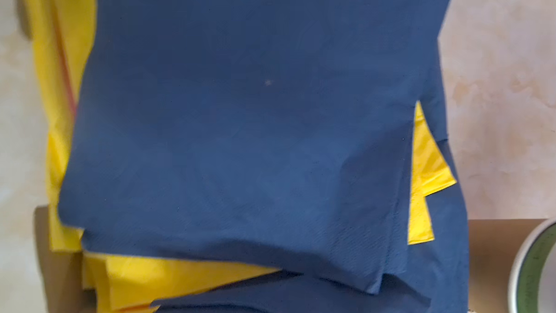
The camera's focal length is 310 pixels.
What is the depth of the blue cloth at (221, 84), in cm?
18.2
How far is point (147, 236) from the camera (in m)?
0.179
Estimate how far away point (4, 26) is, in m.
0.194
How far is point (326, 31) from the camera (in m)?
0.181
